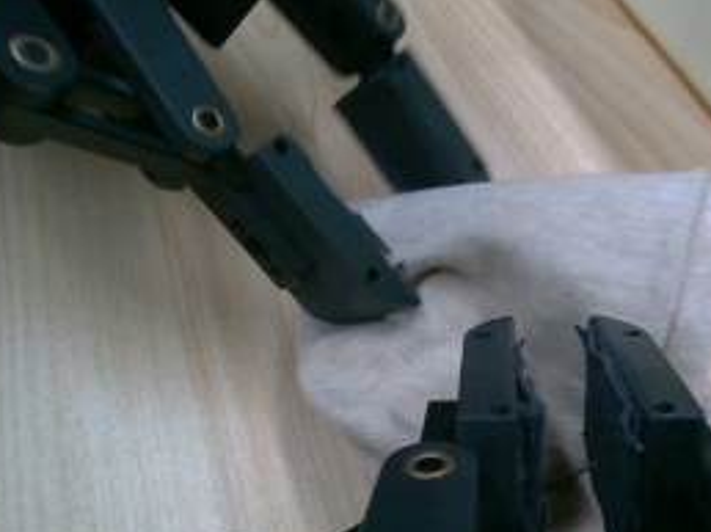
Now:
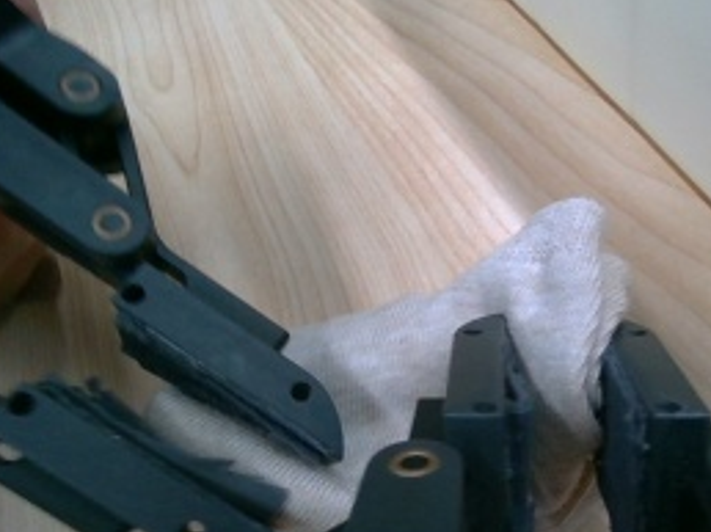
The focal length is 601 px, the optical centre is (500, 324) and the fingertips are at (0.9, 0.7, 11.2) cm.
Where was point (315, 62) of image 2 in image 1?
[443, 47]
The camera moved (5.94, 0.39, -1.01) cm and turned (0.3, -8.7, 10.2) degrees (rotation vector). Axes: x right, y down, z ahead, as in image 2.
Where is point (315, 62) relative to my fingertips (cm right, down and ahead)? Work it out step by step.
Same point in image 1: (443, 47)
Lens distortion: small
Corrected for the turn = (443, 47) rotated by (-0.3, 8.7, -10.2) degrees = (487, 59)
Shift in x = 487 - 315 = 172 px
Pixels from centre = 487 - 500 = -13 px
Depth = (focal length × move right - pixels from centre × move ahead) / shift = (601 × 5.94 - (-13) × (-1.01)) / 172 = (3569.94 - 13.13) / 172 = 3556.81 / 172 = 20.7 cm
Right of the camera = (x - centre x) × depth / focal length = (315 - 500) × 20.7 / 601 = -6.4 cm
Down from the camera = (y - centre y) × depth / focal length = (62 - 324) × 20.7 / 601 = -9.0 cm
Offset = (right, down, depth) - fingertips = (-6.4, -9.0, 20.7) - (0.9, 0.7, 11.2) = (-7.3, -9.7, 9.5) cm
Between the fingers? no
